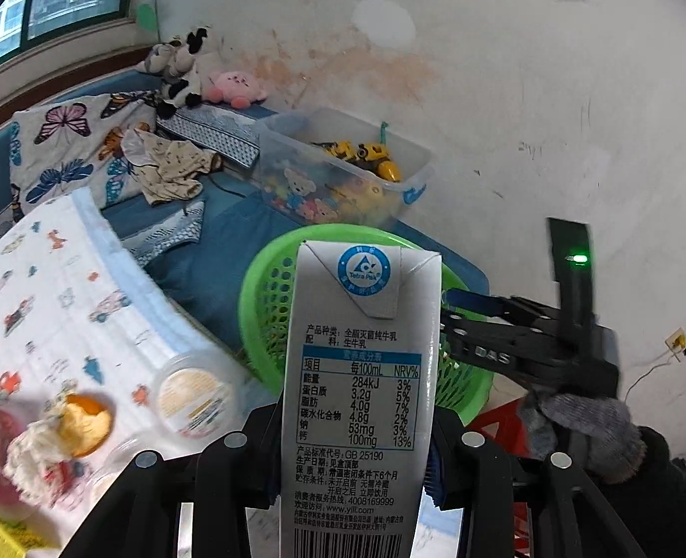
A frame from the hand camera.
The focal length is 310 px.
nearer to lens (the spot at (553, 463) / the spot at (147, 120)):
spot at (553, 463)
the spot at (207, 96) / the spot at (308, 268) distance (centimetres):
113.5
nearest to cam (the spot at (384, 50)|the spot at (405, 281)):
spot at (405, 281)
depth to the spot at (308, 268) (centimetres):
8.7
